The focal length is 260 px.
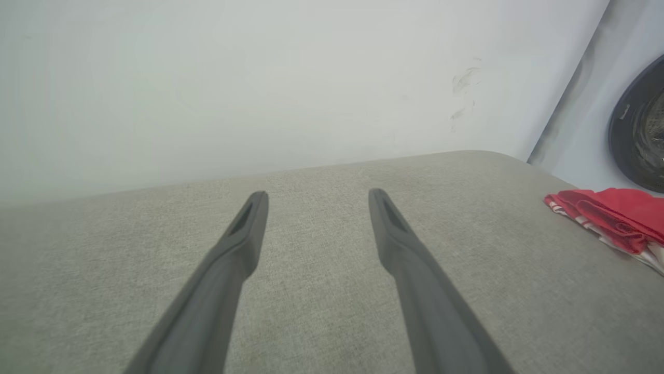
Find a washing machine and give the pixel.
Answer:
[642, 141]

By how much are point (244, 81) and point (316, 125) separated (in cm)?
17.3

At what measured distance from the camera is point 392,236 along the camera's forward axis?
0.079m

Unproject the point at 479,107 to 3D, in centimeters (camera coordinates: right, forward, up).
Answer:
(43.9, 74.0, 21.2)

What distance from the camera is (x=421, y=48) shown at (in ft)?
1.857

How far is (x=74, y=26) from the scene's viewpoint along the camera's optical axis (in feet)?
1.077

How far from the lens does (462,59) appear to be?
628 millimetres

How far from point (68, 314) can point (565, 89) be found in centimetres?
132.2

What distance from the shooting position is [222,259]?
0.234ft

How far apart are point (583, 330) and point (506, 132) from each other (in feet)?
2.720

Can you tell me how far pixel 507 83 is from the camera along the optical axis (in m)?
0.738

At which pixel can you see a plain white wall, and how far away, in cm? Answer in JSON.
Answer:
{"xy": [259, 78], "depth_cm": 46.1}

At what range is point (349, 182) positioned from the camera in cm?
36.0

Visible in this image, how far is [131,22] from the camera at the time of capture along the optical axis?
353mm

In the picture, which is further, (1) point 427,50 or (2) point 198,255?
(1) point 427,50

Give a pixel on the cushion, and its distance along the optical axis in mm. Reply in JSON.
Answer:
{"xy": [519, 291], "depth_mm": 216}

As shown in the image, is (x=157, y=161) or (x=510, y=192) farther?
(x=157, y=161)

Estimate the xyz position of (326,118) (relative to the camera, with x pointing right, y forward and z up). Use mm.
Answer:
(-9, 557, 134)

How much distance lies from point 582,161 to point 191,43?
1290mm

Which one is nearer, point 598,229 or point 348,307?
point 348,307

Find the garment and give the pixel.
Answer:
(618,215)
